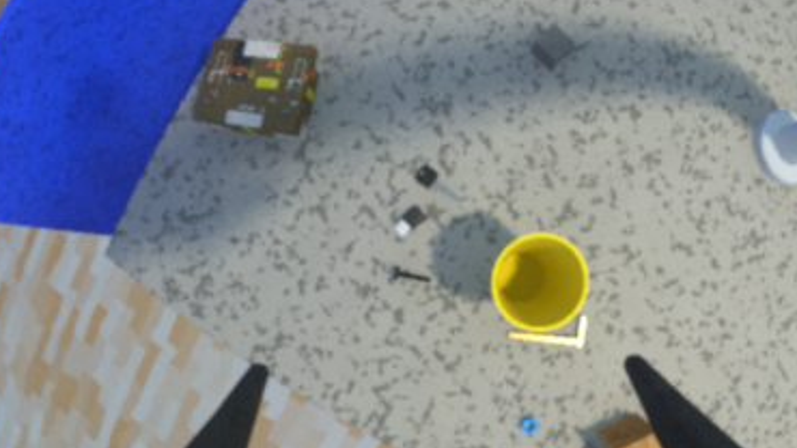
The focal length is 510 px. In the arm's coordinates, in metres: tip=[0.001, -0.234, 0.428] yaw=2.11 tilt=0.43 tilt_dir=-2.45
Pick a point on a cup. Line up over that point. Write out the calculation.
Cup: pixel (539, 283)
Where the gripper would land: (448, 288)
Error right in the picture ≈ 0.094 m
Error up in the picture ≈ 0.003 m
Picture right, in the arm's axes = (cos(yaw), sin(yaw)) = (cos(2.11), sin(2.11)) = (-0.513, 0.858)
Picture up, in the arm's axes = (-sin(yaw), cos(yaw)) = (-0.858, -0.513)
Move = error right × picture right + error up × picture up = 0.094 × (-0.513, 0.858) + 0.003 × (-0.858, -0.513) = (-0.051, 0.079) m
Goal = tip + move = (0.001, -0.234) + (-0.051, 0.079) = (-0.050, -0.155) m
Length of the move = √((-0.051)² + 0.079²) = 0.094 m
Lined up before the move (within 0.02 m)? 0.094 ≥ 0.02, so no
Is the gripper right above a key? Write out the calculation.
Key: pixel (431, 179)
Where the gripper would land: (448, 288)
Error right in the picture ≈ -0.015 m
Error up in the picture ≈ 0.111 m
Picture right, in the arm's axes = (cos(yaw), sin(yaw)) = (cos(2.11), sin(2.11)) = (-0.513, 0.858)
Picture up, in the arm's axes = (-sin(yaw), cos(yaw)) = (-0.858, -0.513)
Move = error right × picture right + error up × picture up = -0.015 × (-0.513, 0.858) + 0.111 × (-0.858, -0.513) = (-0.088, -0.070) m
Goal = tip + move = (0.001, -0.234) + (-0.088, -0.070) = (-0.087, -0.304) m
Length of the move = √((-0.088)² + (-0.070)²) = 0.112 m
Lined up (within 0.02 m)? 0.112 ≥ 0.02, so no
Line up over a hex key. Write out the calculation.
Hex key: pixel (554, 339)
Where the gripper would land: (448, 288)
Error right in the picture ≈ 0.109 m
Error up in the picture ≈ -0.055 m
Picture right, in the arm's axes = (cos(yaw), sin(yaw)) = (cos(2.11), sin(2.11)) = (-0.513, 0.858)
Picture up, in the arm's axes = (-sin(yaw), cos(yaw)) = (-0.858, -0.513)
Move = error right × picture right + error up × picture up = 0.109 × (-0.513, 0.858) + (-0.055) × (-0.858, -0.513) = (-0.009, 0.122) m
Goal = tip + move = (0.001, -0.234) + (-0.009, 0.122) = (-0.008, -0.112) m
Length of the move = √((-0.009)² + 0.122²) = 0.122 m
Lined up before the move (within 0.02 m)? 0.122 ≥ 0.02, so no
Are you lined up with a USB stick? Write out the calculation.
USB stick: pixel (410, 220)
Where the gripper would land: (448, 288)
Error right in the picture ≈ -0.037 m
Error up in the picture ≈ 0.069 m
Picture right, in the arm's axes = (cos(yaw), sin(yaw)) = (cos(2.11), sin(2.11)) = (-0.513, 0.858)
Picture up, in the arm's axes = (-sin(yaw), cos(yaw)) = (-0.858, -0.513)
Move = error right × picture right + error up × picture up = -0.037 × (-0.513, 0.858) + 0.069 × (-0.858, -0.513) = (-0.040, -0.067) m
Goal = tip + move = (0.001, -0.234) + (-0.040, -0.067) = (-0.039, -0.301) m
Length of the move = √((-0.040)² + (-0.067)²) = 0.078 m
Lined up (within 0.02 m)? 0.078 ≥ 0.02, so no
